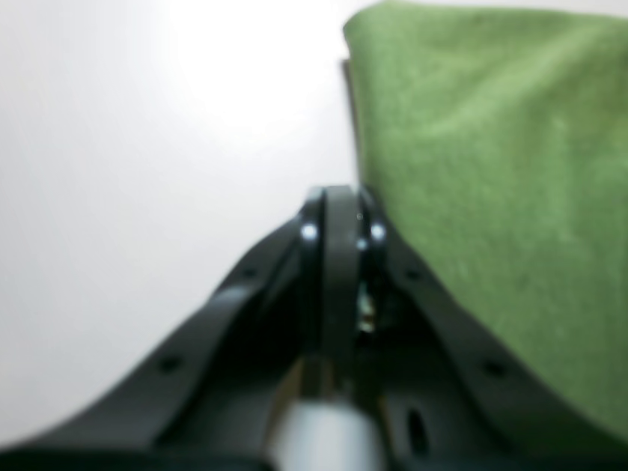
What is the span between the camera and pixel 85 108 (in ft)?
0.37

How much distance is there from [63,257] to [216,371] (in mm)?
72

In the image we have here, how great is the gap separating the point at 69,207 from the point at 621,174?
0.18m

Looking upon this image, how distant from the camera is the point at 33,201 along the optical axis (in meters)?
0.11

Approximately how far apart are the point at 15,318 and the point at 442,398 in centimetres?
10.8

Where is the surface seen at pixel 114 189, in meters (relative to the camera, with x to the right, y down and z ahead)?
(-0.055, -0.013, 0.115)

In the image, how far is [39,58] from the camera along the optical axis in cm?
11.1

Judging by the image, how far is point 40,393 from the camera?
108mm

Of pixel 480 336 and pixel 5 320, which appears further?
pixel 5 320

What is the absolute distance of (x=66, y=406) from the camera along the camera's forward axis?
0.11 metres

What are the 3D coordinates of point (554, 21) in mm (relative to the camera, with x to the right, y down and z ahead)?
(87, -78, 143)

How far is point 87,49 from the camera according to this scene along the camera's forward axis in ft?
0.37

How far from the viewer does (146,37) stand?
0.382ft

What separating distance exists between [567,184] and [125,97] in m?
0.15

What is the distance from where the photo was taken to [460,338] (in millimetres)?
68

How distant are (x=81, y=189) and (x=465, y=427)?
0.360ft

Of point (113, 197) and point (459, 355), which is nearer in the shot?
point (459, 355)

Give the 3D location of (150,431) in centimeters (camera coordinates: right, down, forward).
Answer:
(-2.0, 2.4, 5.1)

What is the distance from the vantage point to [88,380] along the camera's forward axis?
0.358ft

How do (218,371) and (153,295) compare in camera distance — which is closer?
(218,371)

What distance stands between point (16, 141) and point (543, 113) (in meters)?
0.16
